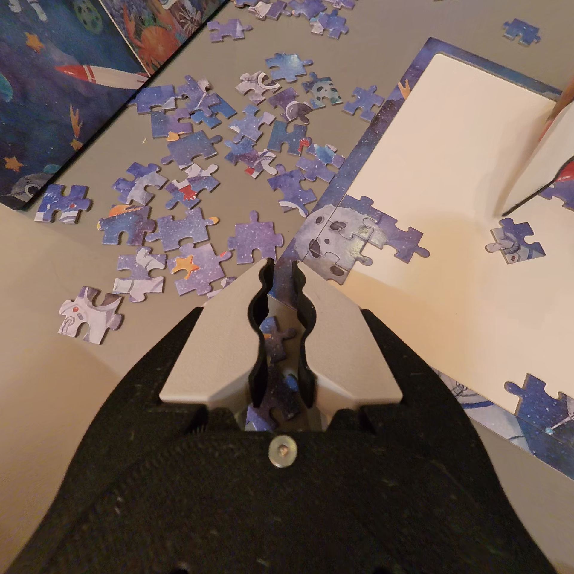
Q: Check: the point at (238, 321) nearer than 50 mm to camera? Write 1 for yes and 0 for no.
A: 0
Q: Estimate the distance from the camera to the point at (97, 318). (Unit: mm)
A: 149
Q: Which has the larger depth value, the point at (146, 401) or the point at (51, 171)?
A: point at (51, 171)
